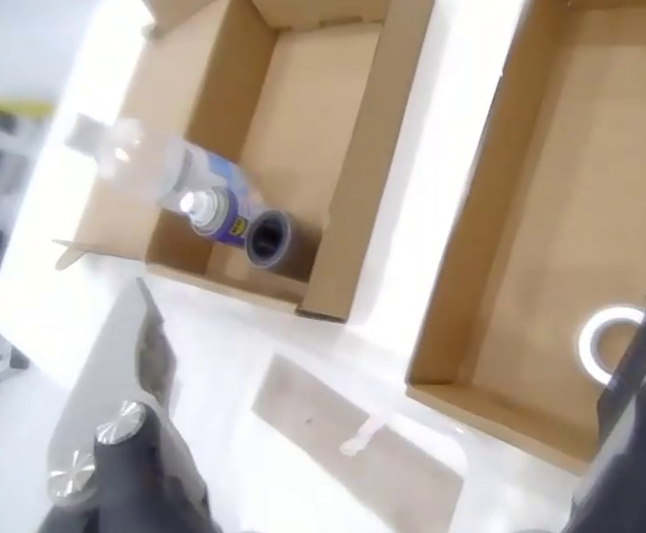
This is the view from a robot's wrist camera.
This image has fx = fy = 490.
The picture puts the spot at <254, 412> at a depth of 18.2in.
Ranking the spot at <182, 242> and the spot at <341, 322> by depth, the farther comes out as the spot at <182, 242>.
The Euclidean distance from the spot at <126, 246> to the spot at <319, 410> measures 11.2in.
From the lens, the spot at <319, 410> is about 16.4in away.
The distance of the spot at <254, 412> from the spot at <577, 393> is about 11.3in.
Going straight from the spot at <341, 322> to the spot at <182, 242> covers 8.4in.
